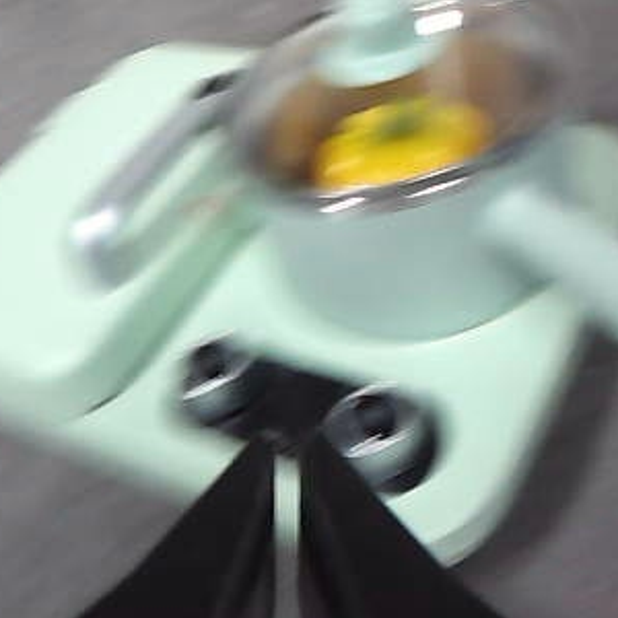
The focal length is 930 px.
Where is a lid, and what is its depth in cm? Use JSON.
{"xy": [351, 110], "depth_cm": 46.8}
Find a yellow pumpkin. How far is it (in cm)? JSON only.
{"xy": [410, 136], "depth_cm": 44.3}
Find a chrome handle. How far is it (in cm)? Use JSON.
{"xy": [97, 233], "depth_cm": 43.7}
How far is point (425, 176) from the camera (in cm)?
35.7
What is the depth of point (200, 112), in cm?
47.5
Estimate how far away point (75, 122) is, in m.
0.580
